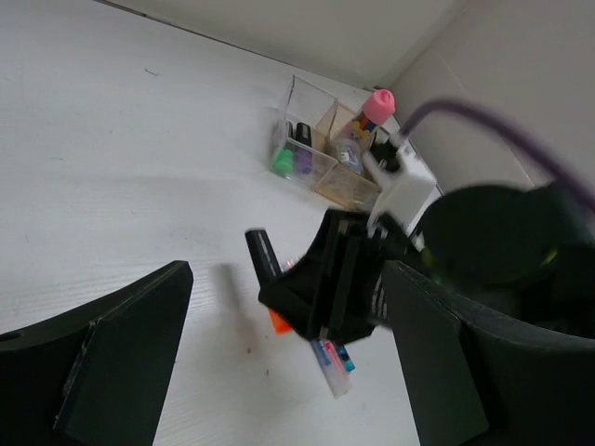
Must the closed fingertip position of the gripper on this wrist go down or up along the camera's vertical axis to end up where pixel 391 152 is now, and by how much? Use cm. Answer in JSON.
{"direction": "up", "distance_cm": 6.9}

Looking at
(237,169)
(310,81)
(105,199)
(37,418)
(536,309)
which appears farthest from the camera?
(310,81)

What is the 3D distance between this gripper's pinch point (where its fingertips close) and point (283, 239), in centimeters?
29.3

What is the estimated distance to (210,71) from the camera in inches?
21.27

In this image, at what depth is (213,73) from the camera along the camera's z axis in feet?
1.774

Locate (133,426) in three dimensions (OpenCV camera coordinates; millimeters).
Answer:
(-45, 54, 98)

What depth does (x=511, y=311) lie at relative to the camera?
0.169 metres

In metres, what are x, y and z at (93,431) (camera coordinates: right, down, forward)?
(-0.046, 0.045, 0.080)

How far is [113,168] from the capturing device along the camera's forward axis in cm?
35.8

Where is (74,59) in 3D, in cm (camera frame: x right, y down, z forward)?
(-25.3, -19.0, 40.3)

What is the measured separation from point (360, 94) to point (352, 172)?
0.406 metres

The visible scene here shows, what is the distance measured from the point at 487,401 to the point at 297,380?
0.305m

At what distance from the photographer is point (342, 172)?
0.499 meters

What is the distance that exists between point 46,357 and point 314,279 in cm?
21.6

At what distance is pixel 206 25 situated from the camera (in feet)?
1.945

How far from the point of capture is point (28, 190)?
301 millimetres

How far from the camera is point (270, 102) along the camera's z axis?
0.590 m

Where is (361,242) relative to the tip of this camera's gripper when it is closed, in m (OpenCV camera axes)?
(0.045, -0.007, 0.086)

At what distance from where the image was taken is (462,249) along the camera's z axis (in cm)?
15.9

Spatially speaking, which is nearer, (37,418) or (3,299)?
(37,418)

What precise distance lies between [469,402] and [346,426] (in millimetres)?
318

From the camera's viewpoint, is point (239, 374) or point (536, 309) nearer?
point (536, 309)

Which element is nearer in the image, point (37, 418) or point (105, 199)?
point (37, 418)

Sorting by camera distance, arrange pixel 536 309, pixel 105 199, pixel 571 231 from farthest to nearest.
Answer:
pixel 105 199 > pixel 536 309 > pixel 571 231

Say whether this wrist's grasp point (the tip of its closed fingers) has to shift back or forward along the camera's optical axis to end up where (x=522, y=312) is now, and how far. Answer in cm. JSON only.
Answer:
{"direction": "forward", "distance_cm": 2.2}

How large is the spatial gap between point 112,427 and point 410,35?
889 millimetres

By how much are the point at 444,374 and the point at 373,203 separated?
1.513ft
